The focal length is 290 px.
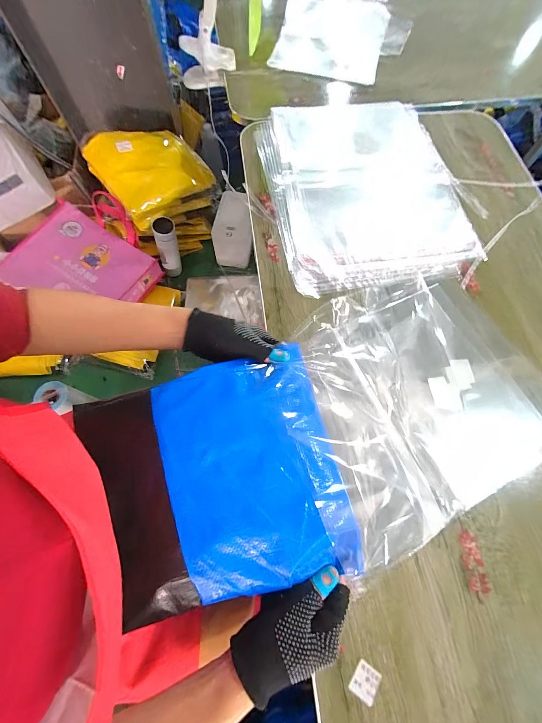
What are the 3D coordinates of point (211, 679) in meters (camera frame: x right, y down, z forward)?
(-0.053, 0.282, 0.254)

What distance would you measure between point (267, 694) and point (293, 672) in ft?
0.09

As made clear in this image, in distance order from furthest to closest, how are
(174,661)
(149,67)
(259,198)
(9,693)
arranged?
(149,67) > (259,198) > (174,661) > (9,693)

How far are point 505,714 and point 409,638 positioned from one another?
0.369ft

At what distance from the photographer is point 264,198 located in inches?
21.94

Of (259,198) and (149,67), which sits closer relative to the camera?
(259,198)

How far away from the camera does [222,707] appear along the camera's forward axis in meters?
0.24

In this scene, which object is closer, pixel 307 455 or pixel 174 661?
pixel 307 455

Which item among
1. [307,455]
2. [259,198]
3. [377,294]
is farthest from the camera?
[259,198]

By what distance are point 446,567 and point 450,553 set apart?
17 millimetres

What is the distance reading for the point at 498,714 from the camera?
0.31 m

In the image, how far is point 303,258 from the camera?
50.4cm

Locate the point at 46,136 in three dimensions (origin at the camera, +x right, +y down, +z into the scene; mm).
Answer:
(-737, -740, 942)

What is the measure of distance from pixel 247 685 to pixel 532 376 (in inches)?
21.46

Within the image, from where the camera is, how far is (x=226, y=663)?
0.26 meters

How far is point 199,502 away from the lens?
28.3 centimetres

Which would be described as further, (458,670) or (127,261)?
(127,261)

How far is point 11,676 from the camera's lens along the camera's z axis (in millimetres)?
170

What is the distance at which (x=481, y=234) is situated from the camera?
1.761 ft

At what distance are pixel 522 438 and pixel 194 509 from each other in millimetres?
454

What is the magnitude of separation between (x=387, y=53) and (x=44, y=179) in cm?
101.7

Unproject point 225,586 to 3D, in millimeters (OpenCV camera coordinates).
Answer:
(-44, 215, 274)

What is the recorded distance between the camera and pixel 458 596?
0.34m
